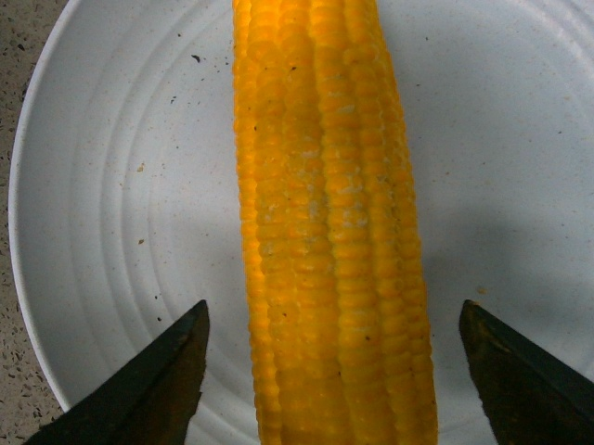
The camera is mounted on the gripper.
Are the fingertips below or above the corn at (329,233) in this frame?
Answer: below
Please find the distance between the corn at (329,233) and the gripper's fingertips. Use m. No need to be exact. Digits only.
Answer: 0.03
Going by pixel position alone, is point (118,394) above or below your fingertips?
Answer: below
